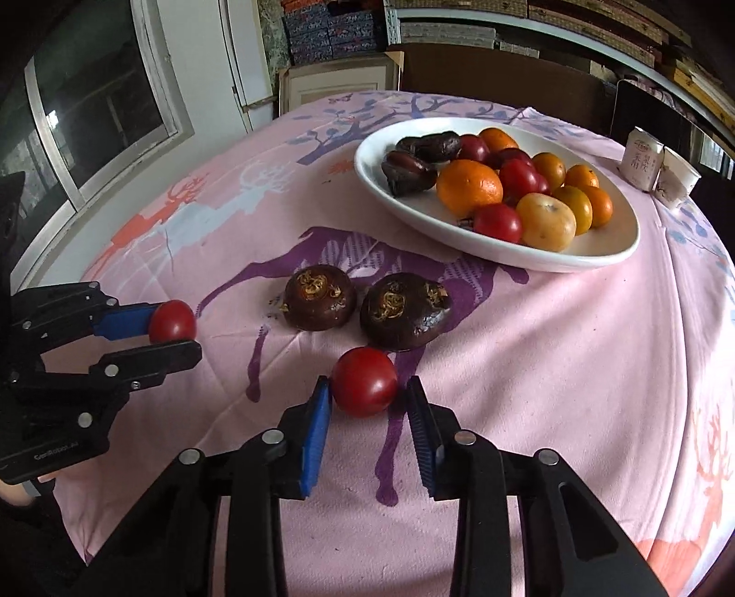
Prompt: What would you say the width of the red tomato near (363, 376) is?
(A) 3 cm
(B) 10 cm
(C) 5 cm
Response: A

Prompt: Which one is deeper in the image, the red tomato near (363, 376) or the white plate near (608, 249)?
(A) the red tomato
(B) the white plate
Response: B

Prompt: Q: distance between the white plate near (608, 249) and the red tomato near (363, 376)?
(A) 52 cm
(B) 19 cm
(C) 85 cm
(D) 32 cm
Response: B

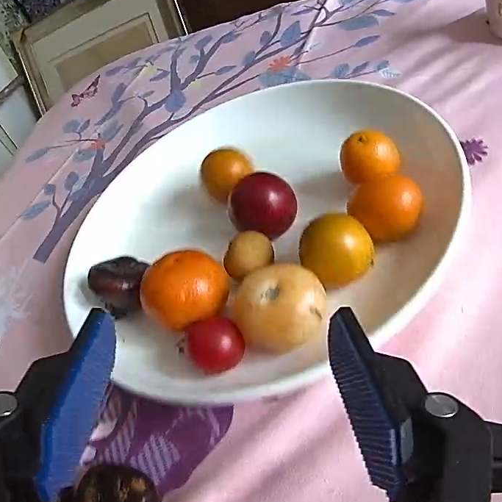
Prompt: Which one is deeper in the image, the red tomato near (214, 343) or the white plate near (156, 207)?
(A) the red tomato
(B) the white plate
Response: B

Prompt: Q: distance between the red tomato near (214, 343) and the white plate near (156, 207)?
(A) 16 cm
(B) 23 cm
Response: A

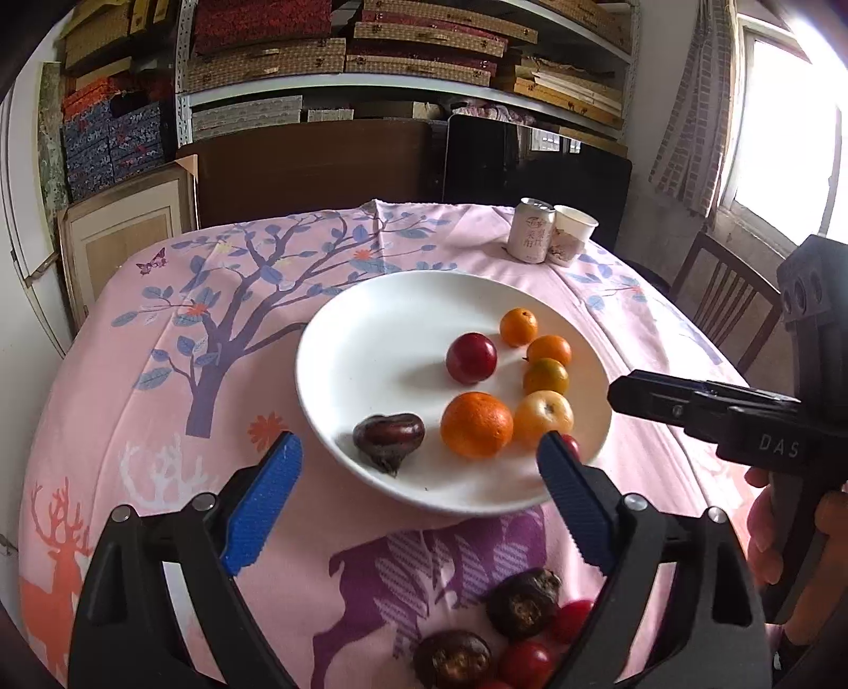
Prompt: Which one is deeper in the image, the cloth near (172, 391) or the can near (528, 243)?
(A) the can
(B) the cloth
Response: A

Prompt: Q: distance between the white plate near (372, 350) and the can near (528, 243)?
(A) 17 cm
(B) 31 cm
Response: B

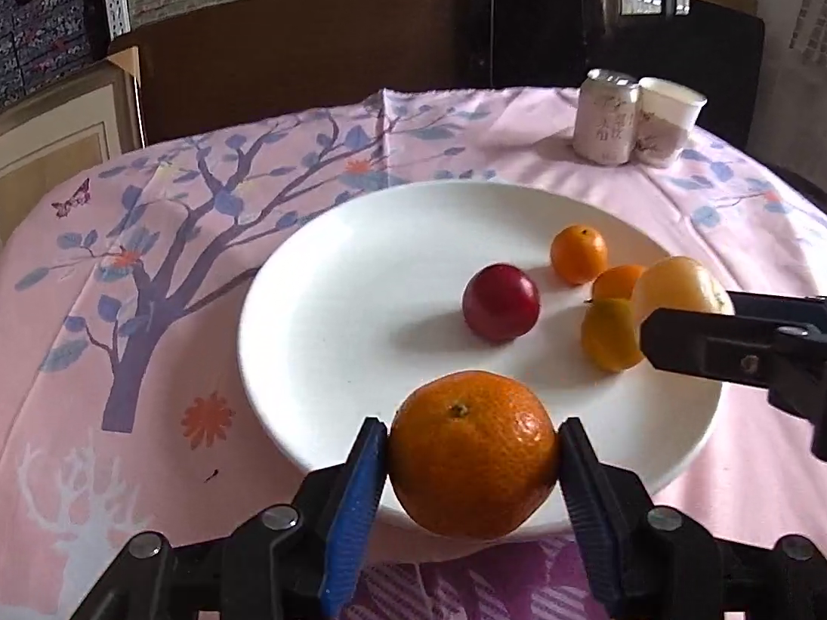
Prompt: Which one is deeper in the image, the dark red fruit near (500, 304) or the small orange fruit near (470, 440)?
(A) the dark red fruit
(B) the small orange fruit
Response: A

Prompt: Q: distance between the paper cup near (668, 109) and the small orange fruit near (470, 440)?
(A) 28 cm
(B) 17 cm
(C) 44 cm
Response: C

